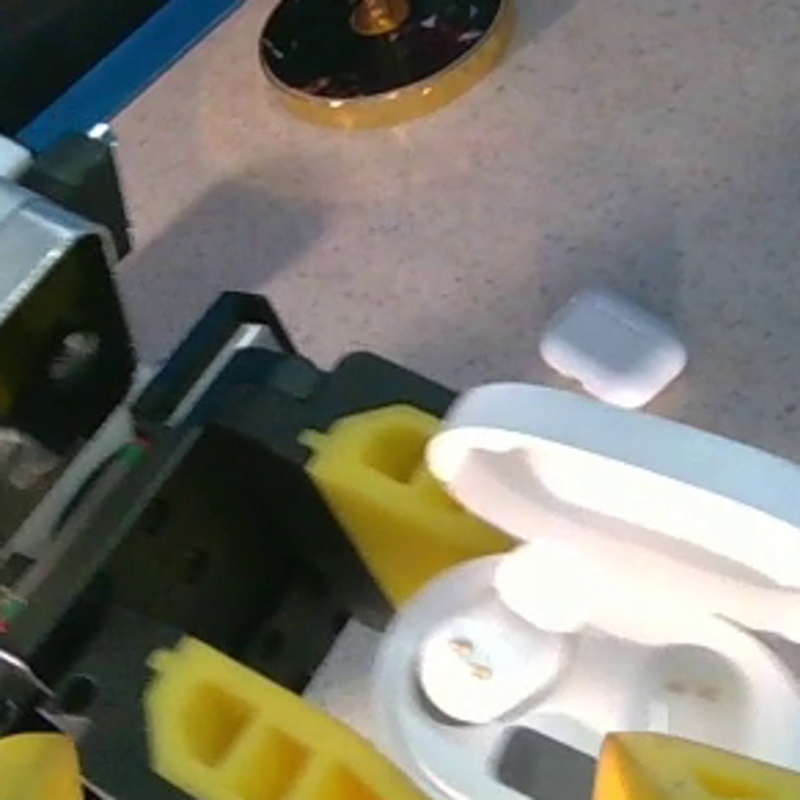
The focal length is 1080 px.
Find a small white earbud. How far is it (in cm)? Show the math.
Position in the image: (614, 345)
Edge pixels: (558, 313), (669, 384)
Apparent size = sqrt((669 - 558)^2 + (384 - 313)^2) = 132 px
Physical size: about 5.7 cm
Distance = focal length * physical size / apparent size = 1080 * 5.7 / 132 = 46.6 cm
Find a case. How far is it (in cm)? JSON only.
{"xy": [696, 694], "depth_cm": 14.8}
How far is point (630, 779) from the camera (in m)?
0.084
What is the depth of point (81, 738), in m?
0.163
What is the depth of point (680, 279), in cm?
49.3
